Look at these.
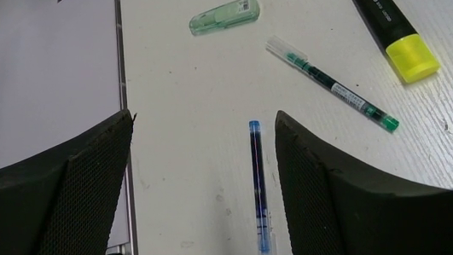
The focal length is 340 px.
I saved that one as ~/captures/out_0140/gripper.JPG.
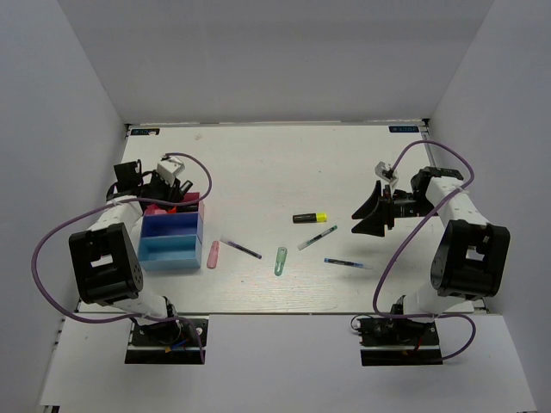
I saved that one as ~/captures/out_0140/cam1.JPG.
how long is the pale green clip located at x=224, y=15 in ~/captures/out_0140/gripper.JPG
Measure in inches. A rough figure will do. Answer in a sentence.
Judging from the image, the pale green clip located at x=224, y=15 in ~/captures/out_0140/gripper.JPG is about 3 in long.

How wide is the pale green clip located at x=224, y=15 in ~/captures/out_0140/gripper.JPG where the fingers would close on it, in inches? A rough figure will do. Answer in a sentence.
The width of the pale green clip located at x=224, y=15 in ~/captures/out_0140/gripper.JPG is 1 in.

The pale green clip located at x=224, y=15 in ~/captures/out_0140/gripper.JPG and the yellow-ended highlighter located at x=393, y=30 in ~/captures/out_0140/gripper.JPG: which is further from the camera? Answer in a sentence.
Given the pale green clip located at x=224, y=15 in ~/captures/out_0140/gripper.JPG and the yellow-ended highlighter located at x=393, y=30 in ~/captures/out_0140/gripper.JPG, the farther one from the lens is the pale green clip.

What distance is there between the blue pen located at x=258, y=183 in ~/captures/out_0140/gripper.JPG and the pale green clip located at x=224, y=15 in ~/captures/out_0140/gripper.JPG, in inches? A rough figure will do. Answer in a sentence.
The blue pen located at x=258, y=183 in ~/captures/out_0140/gripper.JPG and the pale green clip located at x=224, y=15 in ~/captures/out_0140/gripper.JPG sit about 7 in from each other.

